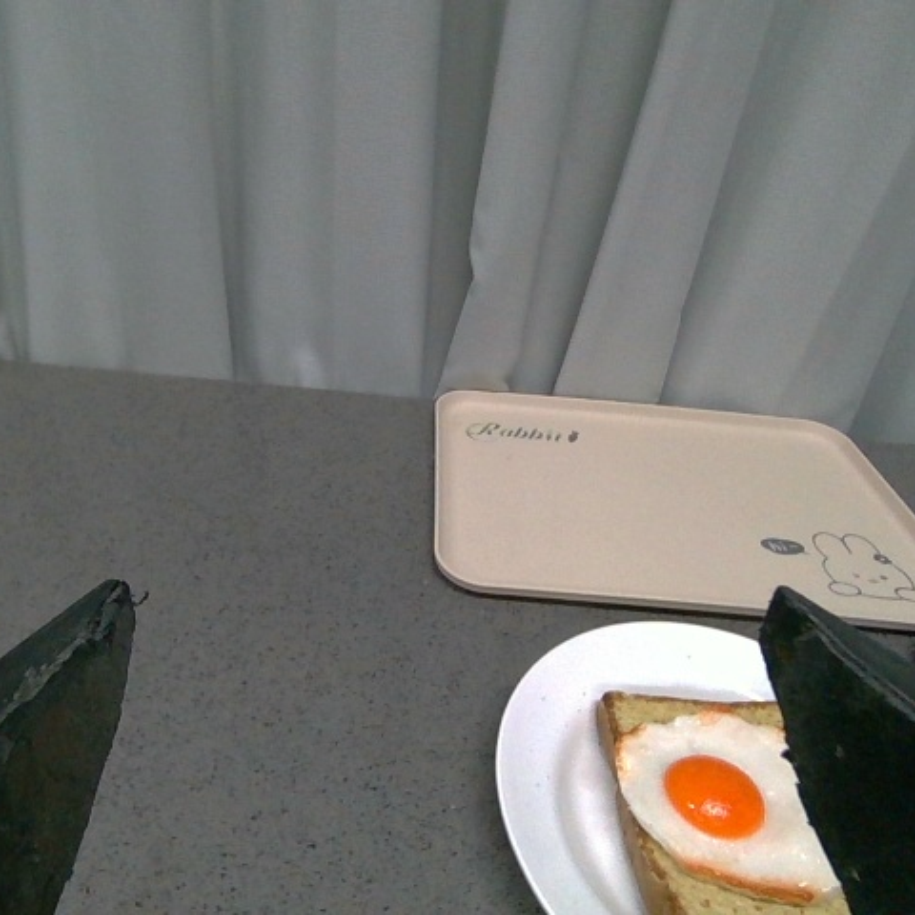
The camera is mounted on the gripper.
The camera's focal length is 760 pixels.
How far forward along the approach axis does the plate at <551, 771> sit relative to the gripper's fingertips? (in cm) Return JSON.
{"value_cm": 16.9}
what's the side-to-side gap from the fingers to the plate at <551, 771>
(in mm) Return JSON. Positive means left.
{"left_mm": -79}
